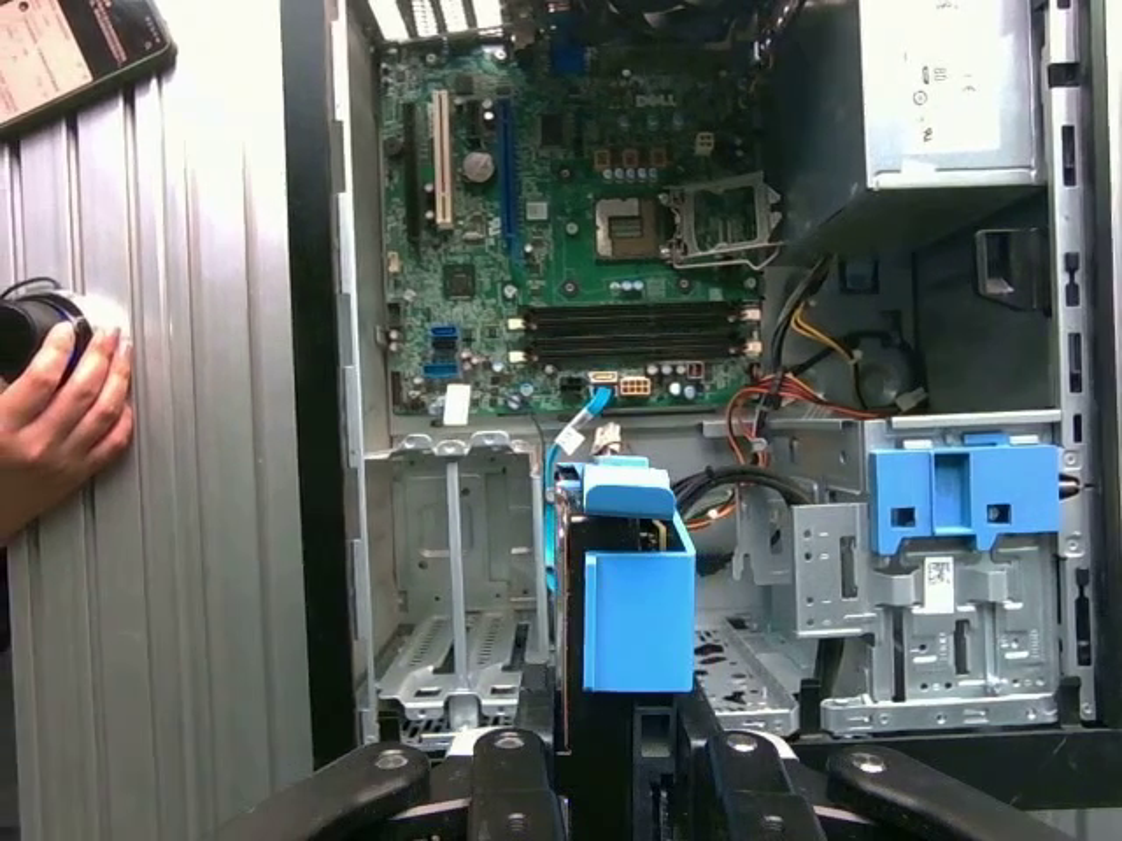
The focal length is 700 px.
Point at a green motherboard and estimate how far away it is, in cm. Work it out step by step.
Location: (579, 197)
Opposite edges: (385, 231), (774, 223)
Span in pixels = √((774 - 385)² + (231 - 223)²) = 389 px
True span ≈ 24.7 cm
Distance = focal length · true span / span in pixels = 700 · 24.7 / 389 = 44.4 cm
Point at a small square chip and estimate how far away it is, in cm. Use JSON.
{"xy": [458, 272], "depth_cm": 44.9}
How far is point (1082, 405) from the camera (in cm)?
30.5
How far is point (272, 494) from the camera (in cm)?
47.1
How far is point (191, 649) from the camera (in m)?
0.472
